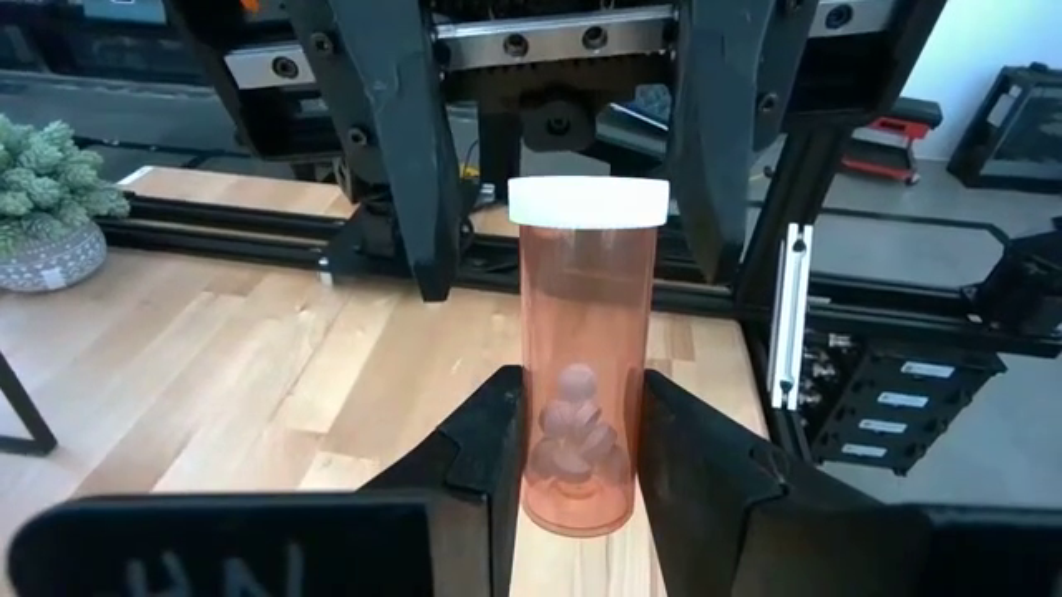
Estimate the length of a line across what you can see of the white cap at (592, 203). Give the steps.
Actual size ≈ 2.6 cm
Endpoints: (510, 203), (667, 203)
Size in the image = 667 - 510 = 157 px
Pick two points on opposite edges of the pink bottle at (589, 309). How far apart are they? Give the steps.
Actual size ≈ 6.3 cm
Endpoints: (589, 178), (589, 536)
Size in the image = 536 - 178 = 358 px
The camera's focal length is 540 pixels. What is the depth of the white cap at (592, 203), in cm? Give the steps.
Depth = focal length · actual size / size in the image = 540 · 2.6 / 157 = 8.9 cm
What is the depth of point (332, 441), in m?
0.395
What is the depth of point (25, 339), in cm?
45.2
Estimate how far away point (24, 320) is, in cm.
46.8
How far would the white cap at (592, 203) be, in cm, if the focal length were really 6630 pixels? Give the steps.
Depth = focal length · actual size / size in the image = 6630 · 2.6 / 157 = 109.8 cm
